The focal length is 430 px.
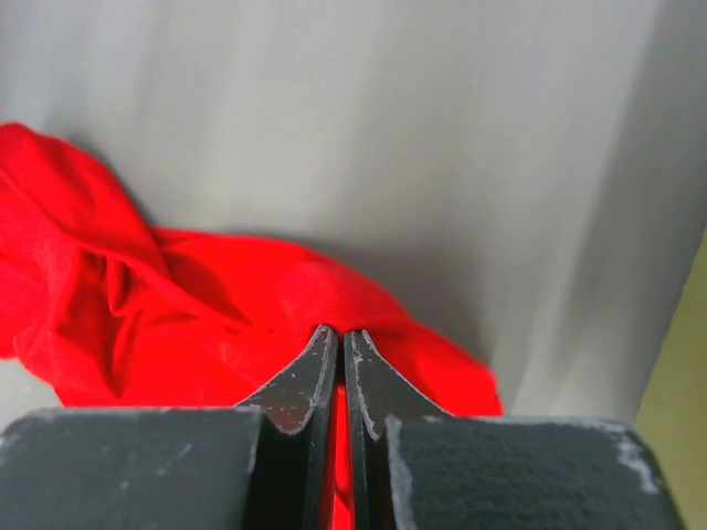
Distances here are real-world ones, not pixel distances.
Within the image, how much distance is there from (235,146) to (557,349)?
284 millimetres

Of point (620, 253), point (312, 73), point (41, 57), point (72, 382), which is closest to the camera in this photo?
point (620, 253)

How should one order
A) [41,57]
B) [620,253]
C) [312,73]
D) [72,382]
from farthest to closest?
1. [41,57]
2. [72,382]
3. [312,73]
4. [620,253]

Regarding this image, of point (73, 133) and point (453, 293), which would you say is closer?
point (453, 293)

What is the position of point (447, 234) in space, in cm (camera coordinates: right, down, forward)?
(6.6, -2.4, 30.3)

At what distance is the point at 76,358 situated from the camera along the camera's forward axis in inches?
14.12

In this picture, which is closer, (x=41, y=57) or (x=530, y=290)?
(x=530, y=290)

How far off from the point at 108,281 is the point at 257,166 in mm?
163

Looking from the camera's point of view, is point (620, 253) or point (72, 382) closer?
point (620, 253)

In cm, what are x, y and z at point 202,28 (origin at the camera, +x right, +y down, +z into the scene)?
(-12.5, -19.9, 35.4)

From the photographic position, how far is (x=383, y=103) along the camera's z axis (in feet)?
1.024

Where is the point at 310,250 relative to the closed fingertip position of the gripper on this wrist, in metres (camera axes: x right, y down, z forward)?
(-0.027, -0.034, 0.169)

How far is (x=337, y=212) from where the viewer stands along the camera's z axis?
32.7 cm

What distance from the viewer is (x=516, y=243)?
289mm

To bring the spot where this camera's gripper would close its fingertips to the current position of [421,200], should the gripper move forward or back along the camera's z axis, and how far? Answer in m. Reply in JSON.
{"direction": "forward", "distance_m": 0.158}

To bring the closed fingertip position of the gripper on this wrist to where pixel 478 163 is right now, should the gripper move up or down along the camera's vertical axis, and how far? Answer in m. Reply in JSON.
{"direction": "up", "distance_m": 0.092}

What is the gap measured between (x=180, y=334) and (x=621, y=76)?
0.364 metres

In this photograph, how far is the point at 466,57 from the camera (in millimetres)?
293

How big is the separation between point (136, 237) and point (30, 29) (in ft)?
0.801

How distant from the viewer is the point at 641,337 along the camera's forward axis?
10.60 inches

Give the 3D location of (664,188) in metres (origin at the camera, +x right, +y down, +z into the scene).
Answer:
(0.190, -0.049, 0.262)

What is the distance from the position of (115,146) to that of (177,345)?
189mm

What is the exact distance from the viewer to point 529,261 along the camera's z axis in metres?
0.288

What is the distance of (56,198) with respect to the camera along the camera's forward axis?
36.5 centimetres

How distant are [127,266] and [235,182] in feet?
0.396

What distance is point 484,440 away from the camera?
0.110 ft

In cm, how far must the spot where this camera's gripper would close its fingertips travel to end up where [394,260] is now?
17.2
